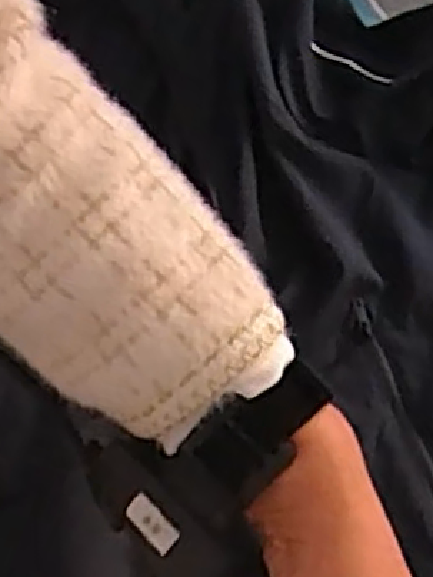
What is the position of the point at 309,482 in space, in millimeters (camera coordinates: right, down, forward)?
(35, 72, 337)

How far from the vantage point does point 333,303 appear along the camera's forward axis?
56.6 centimetres

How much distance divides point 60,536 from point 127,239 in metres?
0.23

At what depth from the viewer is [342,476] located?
338 millimetres

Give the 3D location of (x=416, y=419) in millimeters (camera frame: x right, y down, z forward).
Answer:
(120, 78, 533)

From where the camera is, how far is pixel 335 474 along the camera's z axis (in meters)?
0.34

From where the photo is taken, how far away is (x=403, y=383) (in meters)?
0.55

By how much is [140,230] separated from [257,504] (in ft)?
0.38

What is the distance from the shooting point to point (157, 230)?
34.0 cm

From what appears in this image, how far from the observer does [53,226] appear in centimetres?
33.1

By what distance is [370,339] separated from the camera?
560 millimetres

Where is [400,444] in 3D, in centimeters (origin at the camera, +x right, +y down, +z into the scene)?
(10.9, 9.2, 52.4)

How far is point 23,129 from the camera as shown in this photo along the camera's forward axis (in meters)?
0.32

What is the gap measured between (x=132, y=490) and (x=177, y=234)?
0.11 meters

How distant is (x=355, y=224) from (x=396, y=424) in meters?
0.14

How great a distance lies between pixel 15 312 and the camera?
0.35m
